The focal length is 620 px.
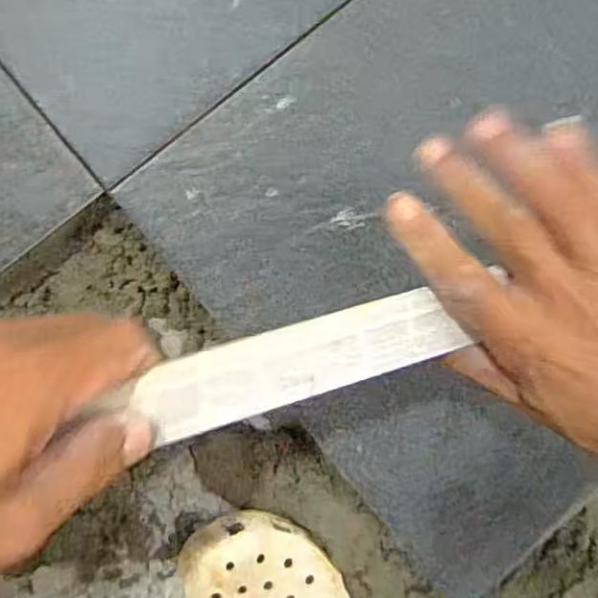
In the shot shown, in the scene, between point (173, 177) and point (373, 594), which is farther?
point (373, 594)

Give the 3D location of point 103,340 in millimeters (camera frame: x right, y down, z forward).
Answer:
(-72, 14, 230)

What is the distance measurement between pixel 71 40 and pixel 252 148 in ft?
0.456

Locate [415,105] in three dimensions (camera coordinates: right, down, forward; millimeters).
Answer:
(81, -138, 424)

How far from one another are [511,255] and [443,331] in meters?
0.048

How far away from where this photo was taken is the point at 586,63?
0.436 m

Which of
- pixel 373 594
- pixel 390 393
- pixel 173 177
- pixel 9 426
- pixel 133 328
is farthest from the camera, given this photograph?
pixel 373 594

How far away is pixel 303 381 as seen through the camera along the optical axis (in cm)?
29.0

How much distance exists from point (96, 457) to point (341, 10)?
1.070ft

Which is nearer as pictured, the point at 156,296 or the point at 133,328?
the point at 133,328

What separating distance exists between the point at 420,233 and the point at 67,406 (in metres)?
0.155

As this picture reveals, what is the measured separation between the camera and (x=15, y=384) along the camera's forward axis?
213 millimetres

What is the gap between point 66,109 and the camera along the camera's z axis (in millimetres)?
396

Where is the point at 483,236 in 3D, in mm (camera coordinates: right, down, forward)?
(82, -29, 277)

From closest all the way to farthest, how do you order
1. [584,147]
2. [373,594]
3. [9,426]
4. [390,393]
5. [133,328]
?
[9,426] → [133,328] → [584,147] → [390,393] → [373,594]

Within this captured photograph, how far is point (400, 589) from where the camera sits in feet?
1.729

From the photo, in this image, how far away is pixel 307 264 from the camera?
43.5cm

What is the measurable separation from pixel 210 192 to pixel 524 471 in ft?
1.014

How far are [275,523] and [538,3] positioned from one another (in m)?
0.429

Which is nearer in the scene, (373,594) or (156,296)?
(156,296)

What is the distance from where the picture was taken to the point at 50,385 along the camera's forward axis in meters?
0.216

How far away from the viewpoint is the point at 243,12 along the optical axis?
15.69 inches

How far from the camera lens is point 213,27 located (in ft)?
1.306
